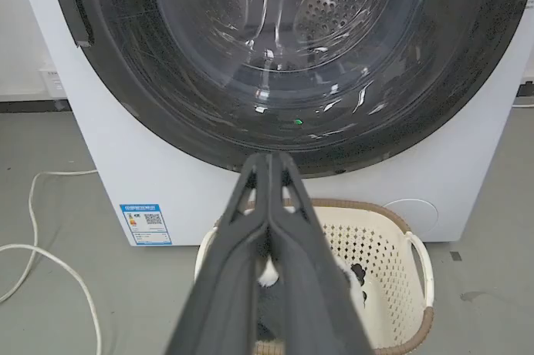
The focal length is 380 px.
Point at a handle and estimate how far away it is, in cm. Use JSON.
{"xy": [414, 239], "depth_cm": 51.6}
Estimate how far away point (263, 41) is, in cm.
49.0
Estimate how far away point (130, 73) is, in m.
0.448
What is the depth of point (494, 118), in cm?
50.8
